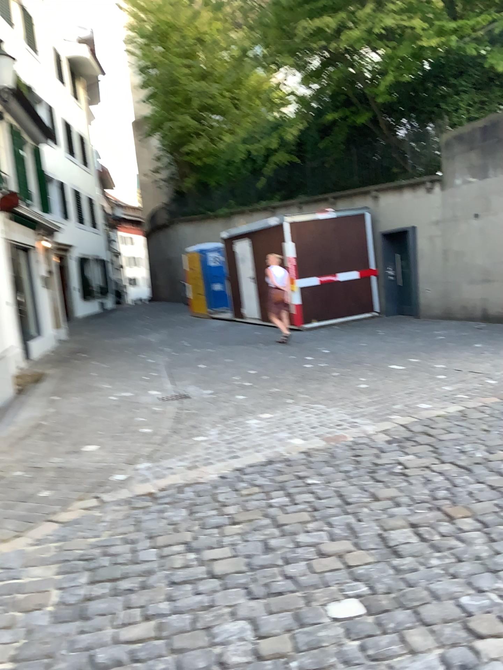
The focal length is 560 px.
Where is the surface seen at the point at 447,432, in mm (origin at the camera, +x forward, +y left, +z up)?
(4332, -1536, -810)

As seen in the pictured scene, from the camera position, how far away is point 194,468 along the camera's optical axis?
4.18m

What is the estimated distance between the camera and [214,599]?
2391 mm

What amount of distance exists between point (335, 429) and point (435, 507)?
69.7 inches

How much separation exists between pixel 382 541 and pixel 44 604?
1601 millimetres

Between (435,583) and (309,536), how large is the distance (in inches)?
28.6

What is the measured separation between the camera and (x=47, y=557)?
2.96m

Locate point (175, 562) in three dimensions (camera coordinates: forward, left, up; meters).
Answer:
(2.74, 0.37, -1.16)

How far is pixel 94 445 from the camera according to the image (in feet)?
16.3

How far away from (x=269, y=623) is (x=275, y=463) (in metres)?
1.93

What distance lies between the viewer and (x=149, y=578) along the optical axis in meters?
2.62

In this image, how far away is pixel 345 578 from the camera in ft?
7.99

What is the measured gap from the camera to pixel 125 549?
116 inches

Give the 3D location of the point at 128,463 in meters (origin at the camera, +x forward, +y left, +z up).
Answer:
(4.43, 0.97, -1.08)

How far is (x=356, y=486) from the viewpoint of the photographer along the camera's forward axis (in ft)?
11.4

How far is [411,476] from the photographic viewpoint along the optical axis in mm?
3523
